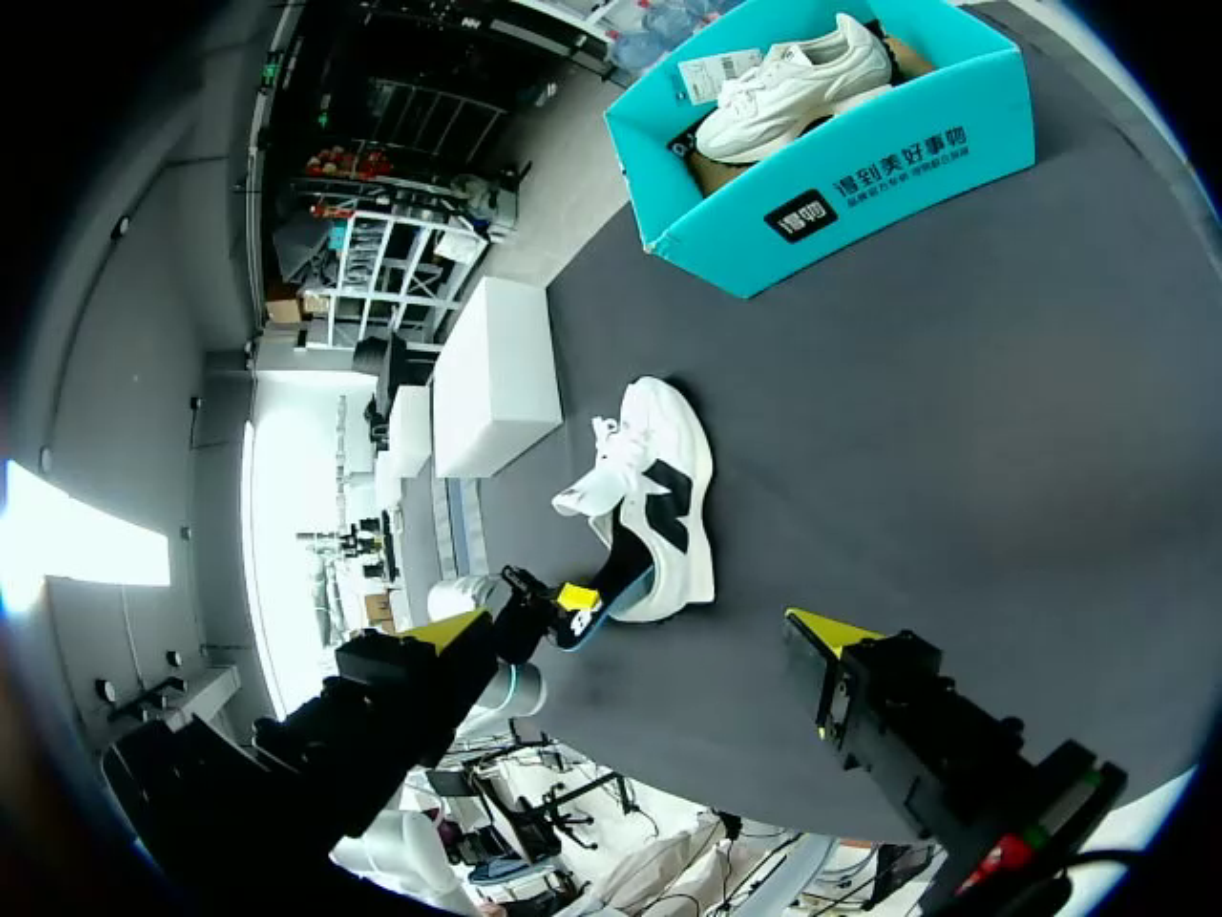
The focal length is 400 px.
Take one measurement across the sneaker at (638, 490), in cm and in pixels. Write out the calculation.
True size ~ 23.8 cm
Edges: (606, 419), (689, 602)
Size in pixels = sqrt((689 - 606)**2 + (602 - 419)**2) = 201 px
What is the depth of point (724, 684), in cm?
44.4
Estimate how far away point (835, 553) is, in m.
0.35
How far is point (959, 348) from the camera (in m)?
0.25
